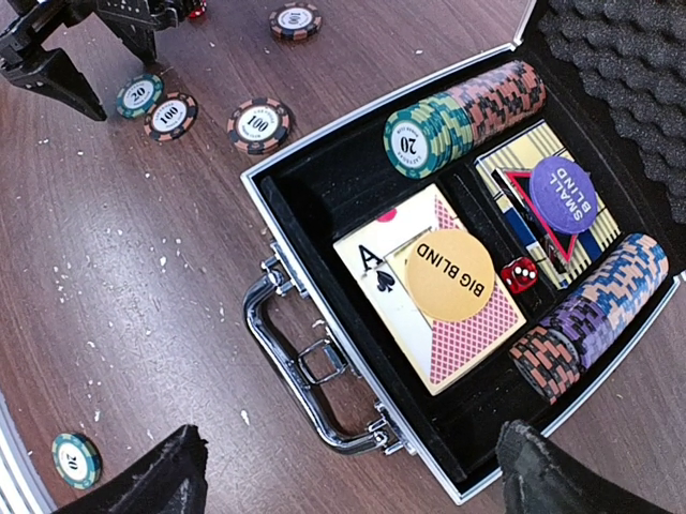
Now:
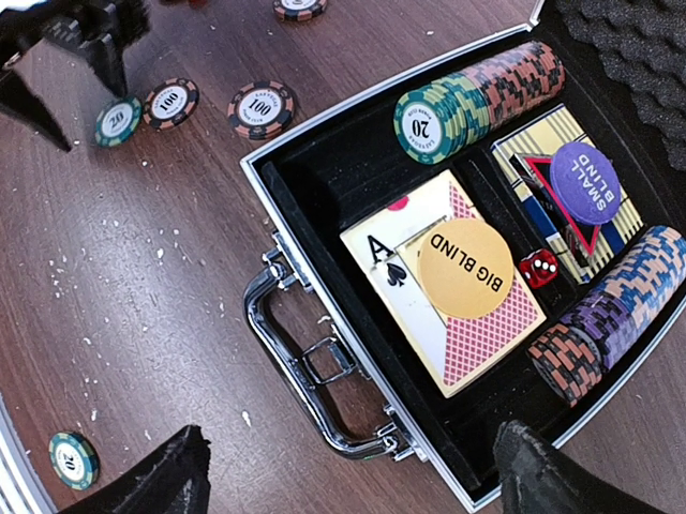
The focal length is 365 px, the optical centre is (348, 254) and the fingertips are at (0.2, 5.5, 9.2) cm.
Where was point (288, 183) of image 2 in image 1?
[286, 196]
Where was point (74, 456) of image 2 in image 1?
[77, 456]
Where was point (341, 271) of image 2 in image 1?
[334, 278]
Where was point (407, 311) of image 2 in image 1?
[396, 314]
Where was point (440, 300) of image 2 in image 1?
[425, 304]
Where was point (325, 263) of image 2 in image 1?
[319, 271]
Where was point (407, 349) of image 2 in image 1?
[396, 351]
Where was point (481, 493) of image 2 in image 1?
[468, 485]
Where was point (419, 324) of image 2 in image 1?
[407, 327]
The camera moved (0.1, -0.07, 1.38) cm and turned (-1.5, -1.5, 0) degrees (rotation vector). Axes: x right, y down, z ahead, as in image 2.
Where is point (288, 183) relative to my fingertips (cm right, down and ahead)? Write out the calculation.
In image 1: (286, 196)
Lens distortion: small
Corrected for the turn = (286, 196) rotated by (1.5, 1.5, 0) degrees = (296, 186)
Shift in x = 296 - 288 = 8 px, too small to triangulate
Estimated depth: about 17.4 cm
Right of the camera = (x - centre x) * depth / focal length = (288 - 348) * 17.4 / 365 = -2.9 cm
Down from the camera = (y - centre y) * depth / focal length = (183 - 254) * 17.4 / 365 = -3.4 cm
Offset = (right, down, depth) - fingertips = (-2.9, -3.4, 17.4) - (0.2, 5.5, 9.2) = (-3.1, -8.9, 8.2) cm
Between the fingers? no
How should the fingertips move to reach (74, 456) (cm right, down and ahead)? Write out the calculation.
In image 1: (77, 456)
Lens distortion: too large to triangulate
Estimated depth: about 15.9 cm
Right of the camera: about -17.2 cm
Down from the camera: about 12.7 cm
Offset = (right, down, depth) - fingertips = (-17.2, 12.7, 15.9) - (0.2, 5.5, 9.2) = (-17.4, 7.2, 6.7) cm
Between the fingers? no
